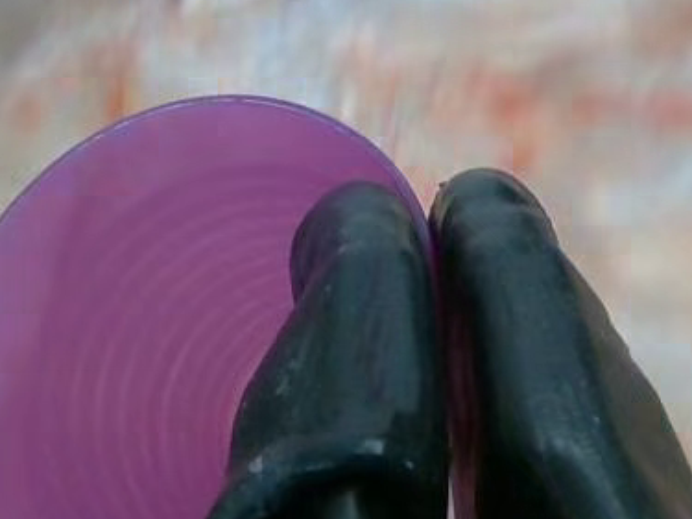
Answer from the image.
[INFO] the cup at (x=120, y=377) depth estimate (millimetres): 114
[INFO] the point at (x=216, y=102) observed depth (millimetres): 107
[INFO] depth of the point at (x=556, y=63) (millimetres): 351
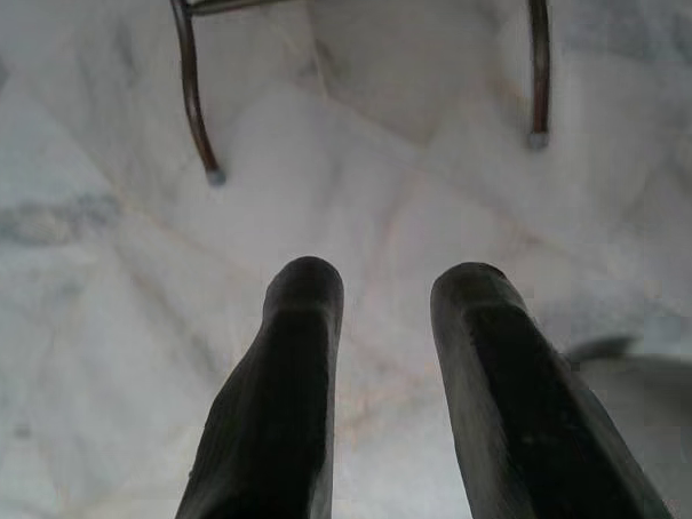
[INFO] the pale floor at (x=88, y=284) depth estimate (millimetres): 712
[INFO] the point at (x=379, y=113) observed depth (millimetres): 618
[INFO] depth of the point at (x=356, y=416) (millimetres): 621
